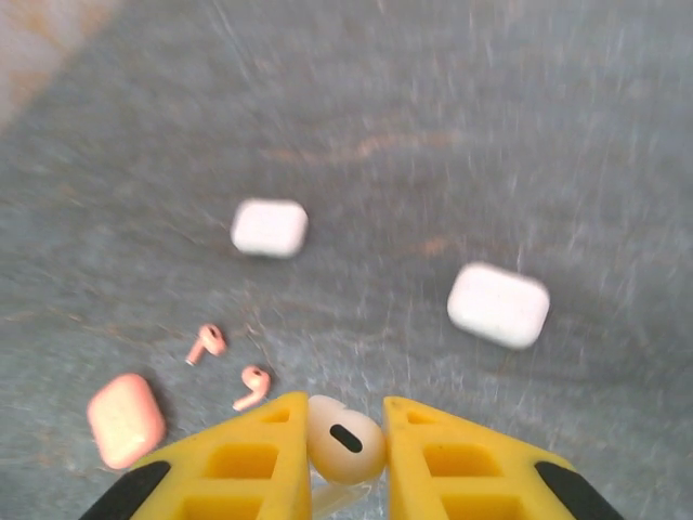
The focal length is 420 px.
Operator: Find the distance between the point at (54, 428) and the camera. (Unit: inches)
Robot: 12.6 in
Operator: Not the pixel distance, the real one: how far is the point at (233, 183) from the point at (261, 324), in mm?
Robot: 142 mm
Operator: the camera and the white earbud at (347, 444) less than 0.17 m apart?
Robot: yes
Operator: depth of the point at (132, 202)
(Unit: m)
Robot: 0.406 m
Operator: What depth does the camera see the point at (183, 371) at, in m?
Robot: 0.317 m
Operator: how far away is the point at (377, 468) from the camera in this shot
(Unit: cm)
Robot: 8.3 cm
